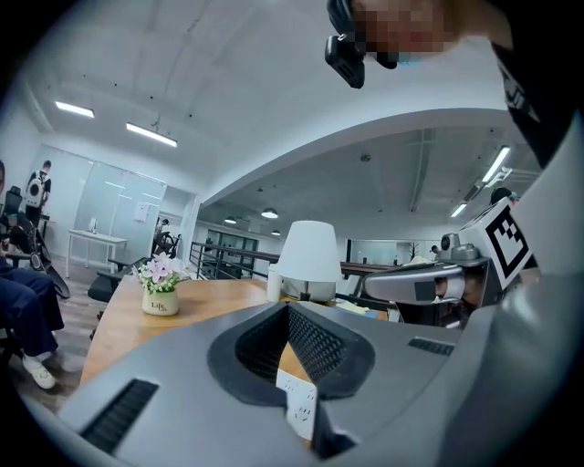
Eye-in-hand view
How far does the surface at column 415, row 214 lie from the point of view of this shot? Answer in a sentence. Seen from the camera, the surface at column 415, row 214 lies at a depth of 3991mm.
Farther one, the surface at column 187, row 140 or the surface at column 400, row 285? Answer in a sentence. Of the surface at column 187, row 140 and the surface at column 400, row 285, the one with the larger depth is the surface at column 187, row 140.
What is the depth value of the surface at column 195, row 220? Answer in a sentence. The distance from the camera to the surface at column 195, row 220 is 3438mm.
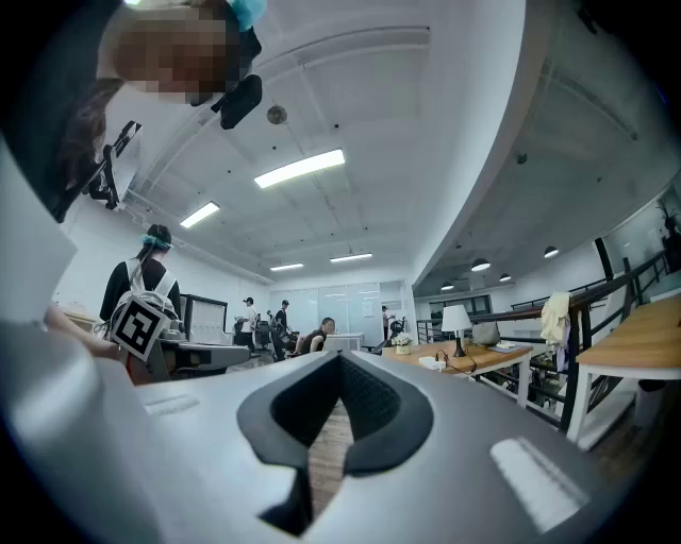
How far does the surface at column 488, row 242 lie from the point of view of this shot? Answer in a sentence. Seen from the camera, the surface at column 488, row 242 lies at a depth of 3848mm.
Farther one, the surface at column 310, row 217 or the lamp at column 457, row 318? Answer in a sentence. Of the surface at column 310, row 217 and the lamp at column 457, row 318, the one with the larger depth is the surface at column 310, row 217.
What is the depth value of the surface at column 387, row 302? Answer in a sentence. The distance from the camera to the surface at column 387, row 302 is 5152mm.
